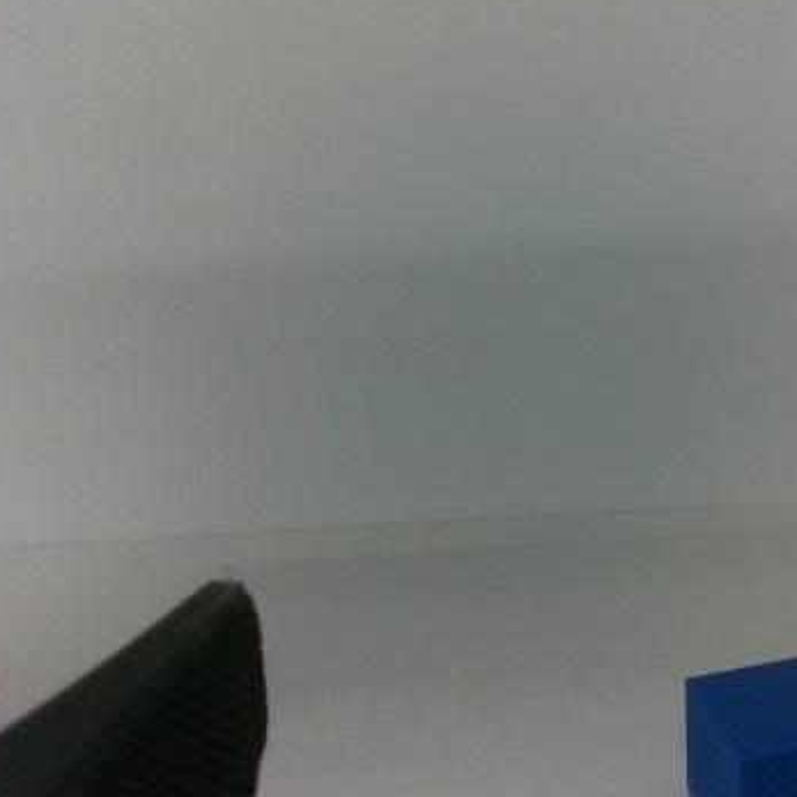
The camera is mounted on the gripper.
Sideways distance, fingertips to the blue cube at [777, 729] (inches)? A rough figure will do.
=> Right: 3 inches
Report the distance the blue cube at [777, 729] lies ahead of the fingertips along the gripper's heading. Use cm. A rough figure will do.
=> 18 centimetres
